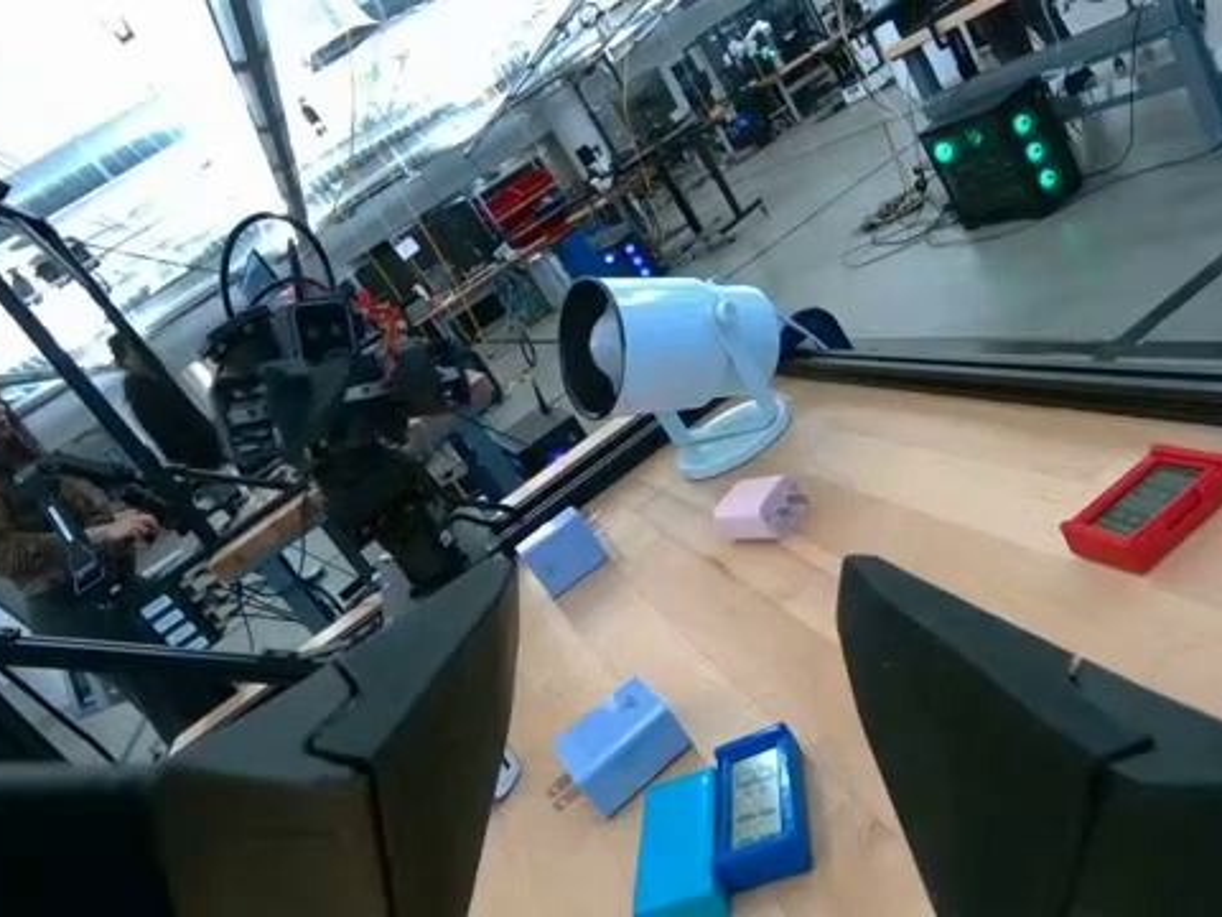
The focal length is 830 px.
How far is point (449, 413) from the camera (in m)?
0.614
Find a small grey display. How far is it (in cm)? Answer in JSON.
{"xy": [1169, 480], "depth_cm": 34.4}
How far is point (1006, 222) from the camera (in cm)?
337.7
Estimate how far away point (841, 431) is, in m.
0.599
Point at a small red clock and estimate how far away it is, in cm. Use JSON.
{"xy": [1131, 526], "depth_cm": 33.7}
